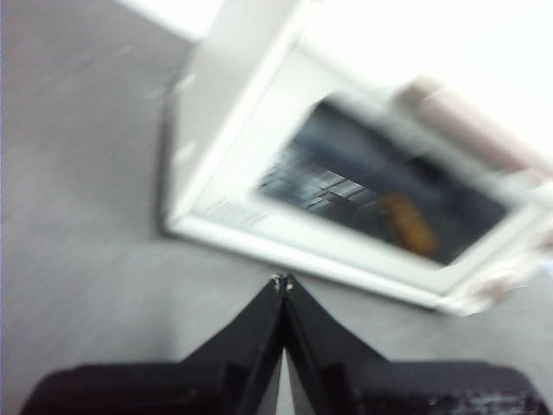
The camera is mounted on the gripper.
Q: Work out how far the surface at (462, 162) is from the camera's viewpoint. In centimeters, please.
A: It's about 28.6 cm away.
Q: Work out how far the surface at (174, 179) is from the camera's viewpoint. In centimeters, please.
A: It's about 30.0 cm away.
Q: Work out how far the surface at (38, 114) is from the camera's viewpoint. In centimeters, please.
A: It's about 31.7 cm away.
